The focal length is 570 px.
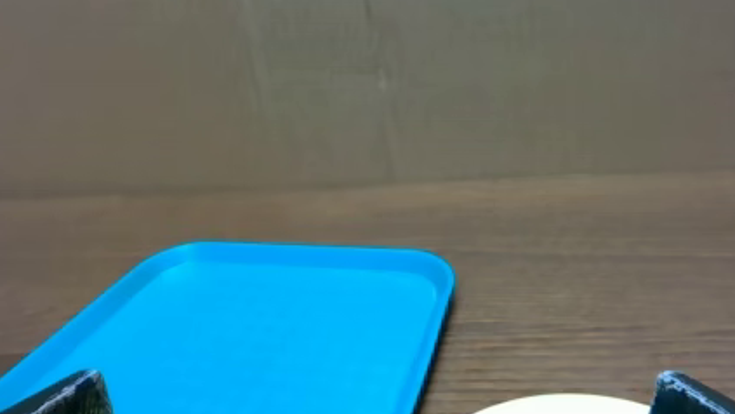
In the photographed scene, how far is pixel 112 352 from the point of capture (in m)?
0.437

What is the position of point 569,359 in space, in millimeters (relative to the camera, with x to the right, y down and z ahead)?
(127, 96, 353)

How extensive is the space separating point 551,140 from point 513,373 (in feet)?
1.014

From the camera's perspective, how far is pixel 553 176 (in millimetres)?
596

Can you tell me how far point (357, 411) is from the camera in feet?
1.120

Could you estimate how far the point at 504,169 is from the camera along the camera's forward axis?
613 mm

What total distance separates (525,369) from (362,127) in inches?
14.17

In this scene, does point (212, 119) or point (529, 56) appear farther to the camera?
point (212, 119)

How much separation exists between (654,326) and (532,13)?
318 millimetres

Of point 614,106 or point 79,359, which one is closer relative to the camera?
point 79,359

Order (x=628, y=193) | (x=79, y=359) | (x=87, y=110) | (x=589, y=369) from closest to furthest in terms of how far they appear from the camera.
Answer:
(x=589, y=369), (x=79, y=359), (x=628, y=193), (x=87, y=110)

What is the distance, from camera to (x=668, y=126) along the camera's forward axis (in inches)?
21.58

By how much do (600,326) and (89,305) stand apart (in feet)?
1.310

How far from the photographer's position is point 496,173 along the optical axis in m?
0.618

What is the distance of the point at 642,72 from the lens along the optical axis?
53.5 cm

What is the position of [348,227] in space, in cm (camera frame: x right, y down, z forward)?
(-1.9, 2.0, 57.2)

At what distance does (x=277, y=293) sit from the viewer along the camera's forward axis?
1.557 feet

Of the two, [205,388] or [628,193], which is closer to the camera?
[205,388]

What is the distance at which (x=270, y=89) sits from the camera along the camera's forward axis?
25.55 inches

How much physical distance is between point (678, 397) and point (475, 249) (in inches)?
16.01

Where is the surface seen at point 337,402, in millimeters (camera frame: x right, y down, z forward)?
(-18, 120, 350)

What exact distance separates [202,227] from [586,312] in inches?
16.21

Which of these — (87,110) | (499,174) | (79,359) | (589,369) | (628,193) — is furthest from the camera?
(87,110)
